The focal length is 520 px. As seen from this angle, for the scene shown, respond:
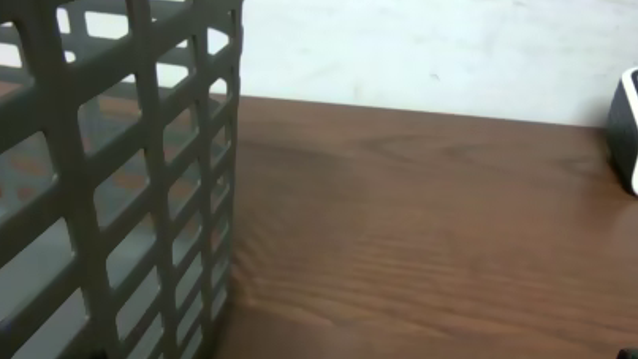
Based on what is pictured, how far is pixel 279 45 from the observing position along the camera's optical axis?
588 mm

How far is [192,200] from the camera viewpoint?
7.85 inches

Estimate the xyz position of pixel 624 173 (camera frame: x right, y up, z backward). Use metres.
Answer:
(0.293, 0.006, -0.471)

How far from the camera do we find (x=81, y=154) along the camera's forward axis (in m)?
0.126

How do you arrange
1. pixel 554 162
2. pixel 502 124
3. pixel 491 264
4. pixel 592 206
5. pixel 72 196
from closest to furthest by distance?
pixel 72 196
pixel 491 264
pixel 592 206
pixel 554 162
pixel 502 124

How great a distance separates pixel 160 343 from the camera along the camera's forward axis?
201 millimetres

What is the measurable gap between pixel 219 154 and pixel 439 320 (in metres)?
0.183

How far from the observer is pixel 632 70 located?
1.594 ft

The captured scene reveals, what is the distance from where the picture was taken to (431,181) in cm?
46.4

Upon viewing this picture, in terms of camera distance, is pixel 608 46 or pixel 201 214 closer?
pixel 201 214

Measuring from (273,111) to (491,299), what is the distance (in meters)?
0.340

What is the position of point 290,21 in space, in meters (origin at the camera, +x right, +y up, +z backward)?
(-0.030, 0.173, -0.573)

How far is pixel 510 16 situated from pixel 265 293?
15.46 inches

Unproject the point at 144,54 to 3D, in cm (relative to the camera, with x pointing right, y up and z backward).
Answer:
(-4.7, 3.4, -14.4)

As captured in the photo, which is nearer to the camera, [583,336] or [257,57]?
[583,336]

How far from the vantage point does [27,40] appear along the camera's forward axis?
0.103 metres

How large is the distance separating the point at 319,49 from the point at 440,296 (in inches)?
13.45

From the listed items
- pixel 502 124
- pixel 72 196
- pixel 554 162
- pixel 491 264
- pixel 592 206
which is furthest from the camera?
pixel 502 124

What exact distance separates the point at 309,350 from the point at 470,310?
10.9cm

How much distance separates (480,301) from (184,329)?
0.199 metres

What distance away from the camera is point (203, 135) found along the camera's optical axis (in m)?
0.194

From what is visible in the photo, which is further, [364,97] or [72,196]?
[364,97]

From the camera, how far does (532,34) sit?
1.759 feet
